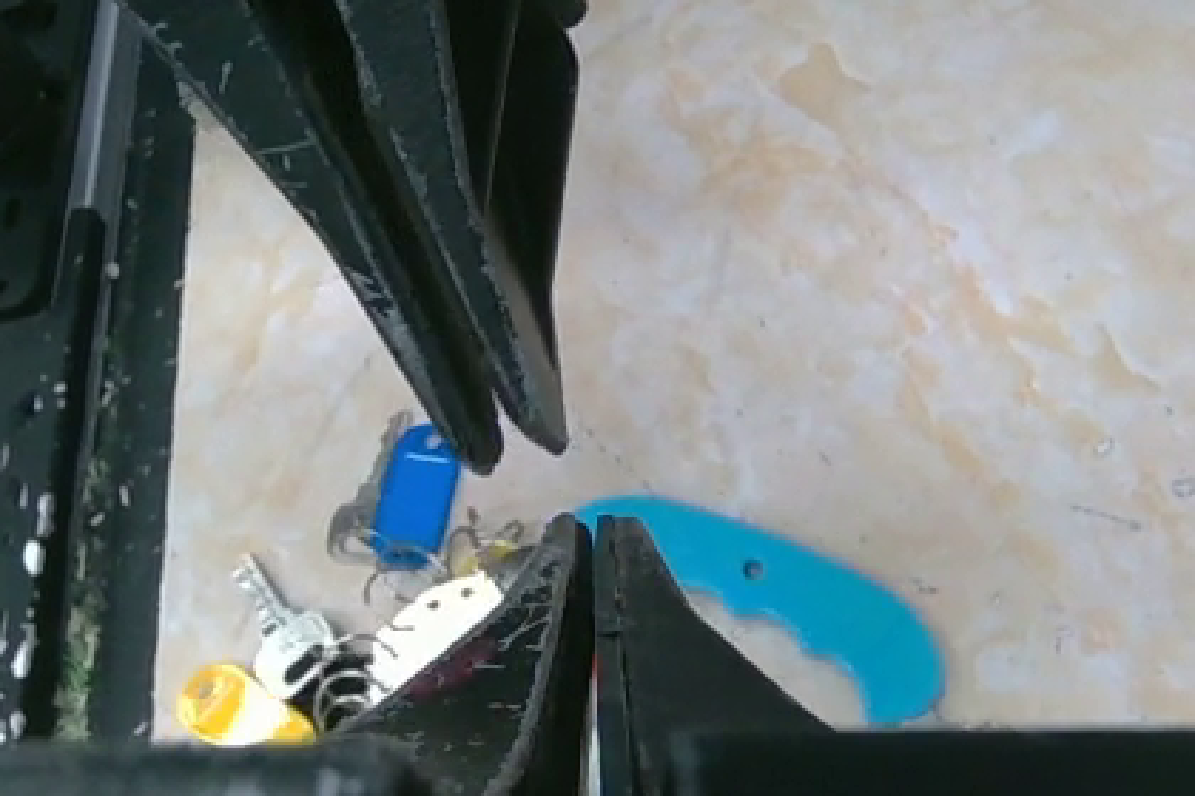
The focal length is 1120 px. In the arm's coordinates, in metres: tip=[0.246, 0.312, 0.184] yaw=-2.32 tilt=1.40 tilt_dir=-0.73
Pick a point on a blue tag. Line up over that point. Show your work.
Blue tag: at (411, 490)
Where the gripper would land: (695, 786)
Offset right in the picture: about -0.087 m
Offset up in the picture: about 0.092 m
Picture right, in the arm's axes = (cos(yaw), sin(yaw)) = (cos(-2.32), sin(-2.32)) = (-0.681, -0.732)
Picture up, in the arm's axes = (-sin(yaw), cos(yaw)) = (0.732, -0.681)
Move = offset right * picture right + offset up * picture up = -0.087 * (-0.681, -0.732) + 0.092 * (0.732, -0.681) = (0.127, 0.001) m
Target = tip + move = (0.246, 0.312) + (0.127, 0.001) = (0.373, 0.313) m
Distance to move = sqrt(0.127^2 + 0.001^2) = 0.127 m
Already lined up (within 0.02 m)? 0.127 >= 0.02, so no
